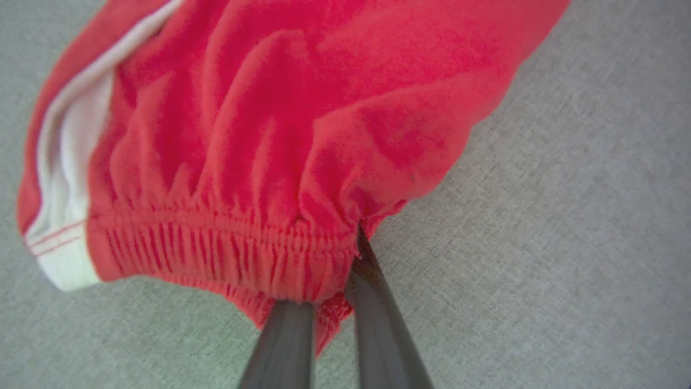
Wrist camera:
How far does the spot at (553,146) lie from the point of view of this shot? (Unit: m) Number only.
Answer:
0.123
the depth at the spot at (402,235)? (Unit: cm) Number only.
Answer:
11.4
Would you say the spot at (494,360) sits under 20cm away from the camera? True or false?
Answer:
true
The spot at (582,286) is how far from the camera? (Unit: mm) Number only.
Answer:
120
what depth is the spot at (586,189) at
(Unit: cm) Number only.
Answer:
12.4
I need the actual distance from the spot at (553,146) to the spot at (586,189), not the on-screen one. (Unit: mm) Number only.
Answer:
27
